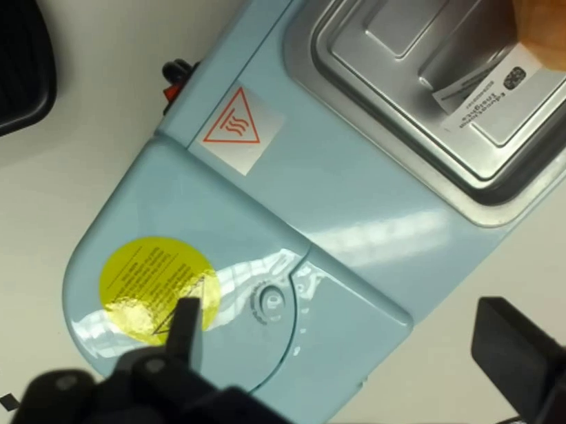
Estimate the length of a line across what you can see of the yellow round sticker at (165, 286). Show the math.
Physical size ≈ 6.3 cm
Endpoints: (103, 306), (214, 271)
Size in pixels = √((214 − 103)² + (306 − 271)²) = 116 px
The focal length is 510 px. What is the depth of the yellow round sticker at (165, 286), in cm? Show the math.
Depth = focal length × physical size / size in pixels = 510 × 6.3 / 116 = 27.7 cm
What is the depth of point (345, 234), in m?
0.261
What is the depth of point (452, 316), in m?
0.516
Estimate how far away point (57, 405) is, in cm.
10.1
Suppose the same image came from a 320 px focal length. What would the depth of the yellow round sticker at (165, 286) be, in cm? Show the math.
Depth = focal length × physical size / size in pixels = 320 × 6.3 / 116 = 17.4 cm
